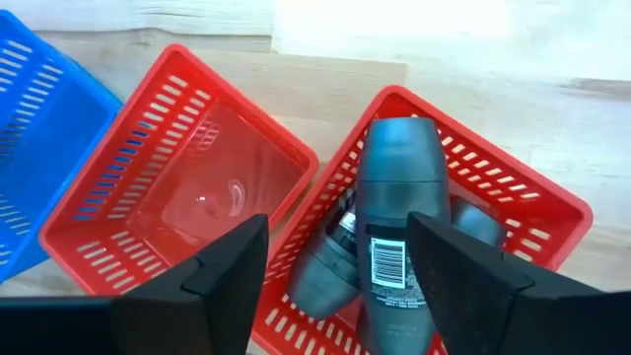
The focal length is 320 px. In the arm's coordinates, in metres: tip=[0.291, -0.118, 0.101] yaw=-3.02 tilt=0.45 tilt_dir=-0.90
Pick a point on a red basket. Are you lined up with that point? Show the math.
Red basket: pixel (547, 213)
Where the gripper would land: (359, 218)
Error right in the picture ≈ 0.092 m
Error up in the picture ≈ 0.003 m
Picture right, in the arm's axes = (cos(yaw), sin(yaw)) = (cos(-3.02), sin(-3.02)) = (-0.993, -0.121)
Picture up, in the arm's axes = (-sin(yaw), cos(yaw)) = (0.121, -0.993)
Move = error right * picture right + error up * picture up = 0.092 * (-0.993, -0.121) + 0.003 * (0.121, -0.993) = (-0.091, -0.014) m
Goal = tip + move = (0.291, -0.118) + (-0.091, -0.014) = (0.200, -0.132) m
Length of the move = sqrt((-0.091)^2 + (-0.014)^2) = 0.092 m
Lined up (within 0.02 m)? 0.092 >= 0.02, so no
